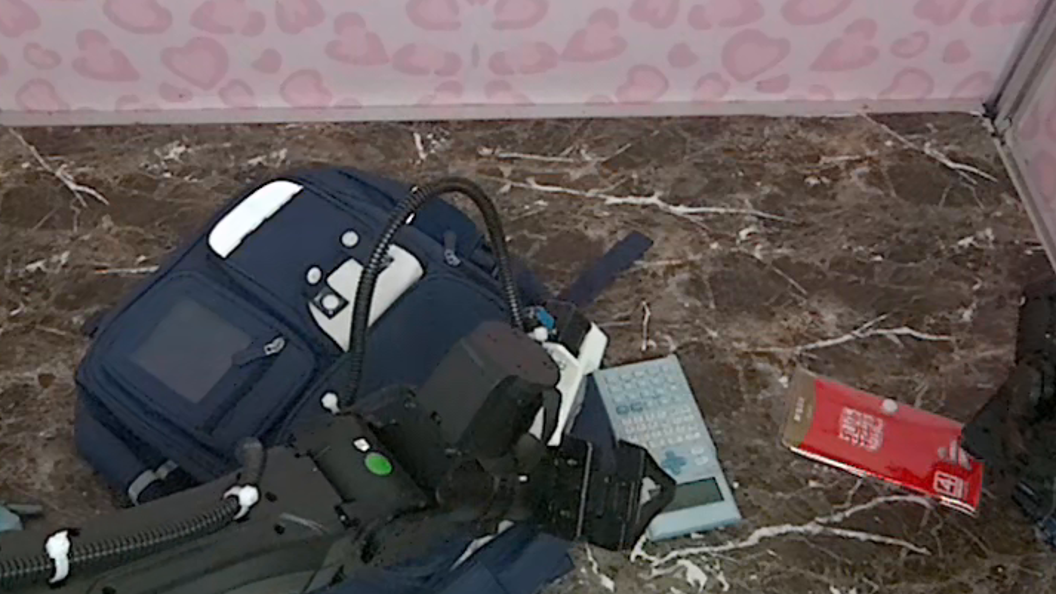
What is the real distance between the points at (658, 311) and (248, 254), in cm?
39.4
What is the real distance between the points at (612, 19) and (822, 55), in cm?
24.4
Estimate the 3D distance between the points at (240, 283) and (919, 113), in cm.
78.1
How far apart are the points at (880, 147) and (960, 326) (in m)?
0.231
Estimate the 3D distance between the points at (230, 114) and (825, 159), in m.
0.657
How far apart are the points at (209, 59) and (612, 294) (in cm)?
50.3
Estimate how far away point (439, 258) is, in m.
1.043
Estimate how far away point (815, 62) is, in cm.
122.2
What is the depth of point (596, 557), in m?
0.908
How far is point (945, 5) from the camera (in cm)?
116.6
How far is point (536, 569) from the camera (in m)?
0.854
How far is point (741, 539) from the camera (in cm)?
91.9
